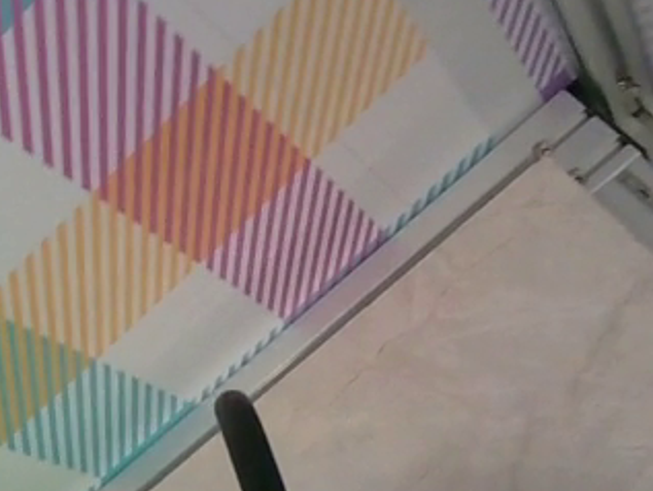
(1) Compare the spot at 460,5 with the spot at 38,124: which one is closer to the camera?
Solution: spot at 38,124
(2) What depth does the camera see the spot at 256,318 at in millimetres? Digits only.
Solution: 522
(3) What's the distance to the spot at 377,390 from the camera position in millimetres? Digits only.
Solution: 463
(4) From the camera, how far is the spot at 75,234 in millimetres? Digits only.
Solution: 413
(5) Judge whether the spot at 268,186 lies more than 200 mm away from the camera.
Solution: Yes
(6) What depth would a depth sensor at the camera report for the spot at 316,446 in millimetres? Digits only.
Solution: 469
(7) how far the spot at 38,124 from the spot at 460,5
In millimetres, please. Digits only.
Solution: 225
